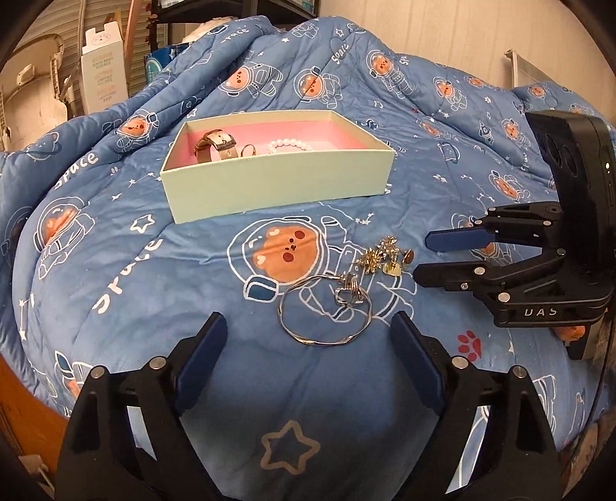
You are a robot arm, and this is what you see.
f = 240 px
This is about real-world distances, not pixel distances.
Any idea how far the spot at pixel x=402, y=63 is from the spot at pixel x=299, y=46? Roughly 0.295 m
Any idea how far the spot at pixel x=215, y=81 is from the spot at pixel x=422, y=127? Roughly 0.442 m
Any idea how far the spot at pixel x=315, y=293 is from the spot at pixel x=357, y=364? Roughly 0.048 m
